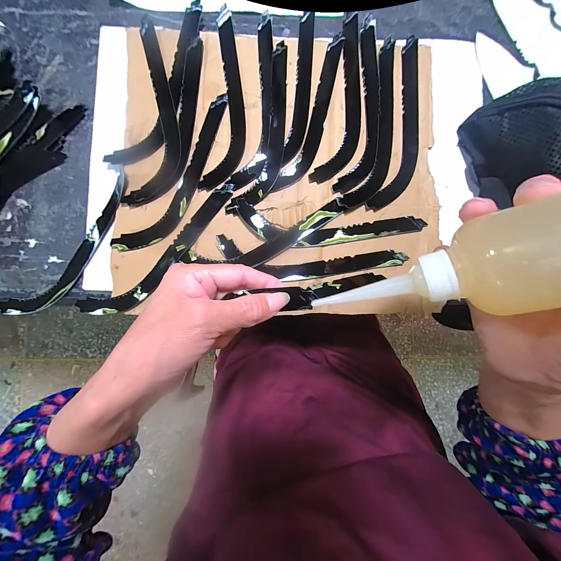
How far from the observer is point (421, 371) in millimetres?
1049

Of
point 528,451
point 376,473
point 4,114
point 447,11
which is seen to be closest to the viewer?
point 528,451

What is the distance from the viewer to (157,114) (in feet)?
0.934

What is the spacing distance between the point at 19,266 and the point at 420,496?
0.472 metres

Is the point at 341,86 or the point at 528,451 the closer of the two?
the point at 528,451

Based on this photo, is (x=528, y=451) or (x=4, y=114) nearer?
(x=528, y=451)

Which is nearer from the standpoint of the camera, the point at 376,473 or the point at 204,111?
the point at 376,473

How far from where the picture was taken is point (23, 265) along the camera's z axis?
0.280 meters

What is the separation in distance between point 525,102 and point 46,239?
0.533 metres

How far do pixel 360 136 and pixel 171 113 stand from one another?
0.222 m

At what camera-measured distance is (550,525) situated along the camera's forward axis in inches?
8.17

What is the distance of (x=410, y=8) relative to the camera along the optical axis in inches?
12.35

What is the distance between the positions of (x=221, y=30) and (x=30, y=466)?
0.438 m

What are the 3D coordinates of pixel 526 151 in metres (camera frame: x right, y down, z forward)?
(0.249, -0.131, 0.248)

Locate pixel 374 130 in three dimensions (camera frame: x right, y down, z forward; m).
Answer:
(0.111, -0.177, 0.289)

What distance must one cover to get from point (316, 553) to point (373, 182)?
0.345 meters

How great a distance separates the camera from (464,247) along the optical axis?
0.426 feet

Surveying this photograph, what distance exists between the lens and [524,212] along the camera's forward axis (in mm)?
116

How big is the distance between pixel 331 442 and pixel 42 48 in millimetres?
580

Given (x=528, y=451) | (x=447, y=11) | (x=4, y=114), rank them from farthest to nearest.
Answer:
(x=447, y=11) > (x=4, y=114) > (x=528, y=451)

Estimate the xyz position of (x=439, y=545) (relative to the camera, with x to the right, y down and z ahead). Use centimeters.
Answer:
(11.5, 19.3, 17.8)

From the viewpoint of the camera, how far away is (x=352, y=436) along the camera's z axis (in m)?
0.295

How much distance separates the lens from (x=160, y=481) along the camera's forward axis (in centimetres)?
101.3
